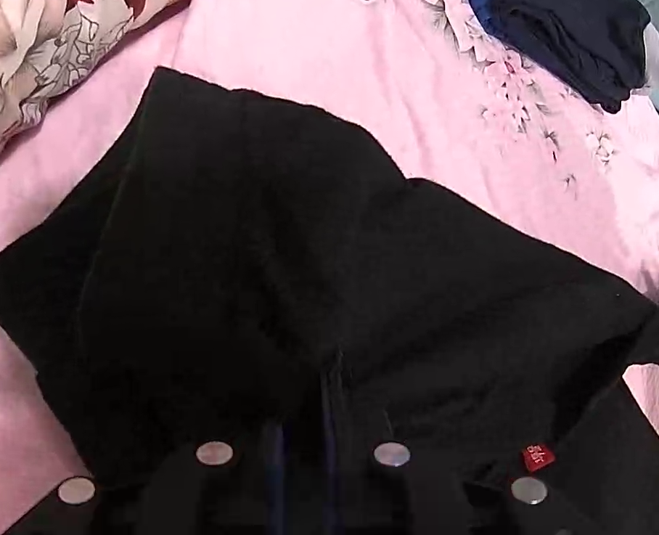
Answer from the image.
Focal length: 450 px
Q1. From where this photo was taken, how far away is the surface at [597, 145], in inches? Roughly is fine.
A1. I'd estimate 16 in.

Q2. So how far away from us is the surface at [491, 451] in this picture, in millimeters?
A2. 175 mm or so.

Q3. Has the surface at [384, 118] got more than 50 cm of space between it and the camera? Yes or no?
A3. No.

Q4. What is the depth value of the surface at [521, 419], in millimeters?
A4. Its depth is about 185 mm.

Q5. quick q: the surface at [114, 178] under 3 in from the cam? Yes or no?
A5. No.

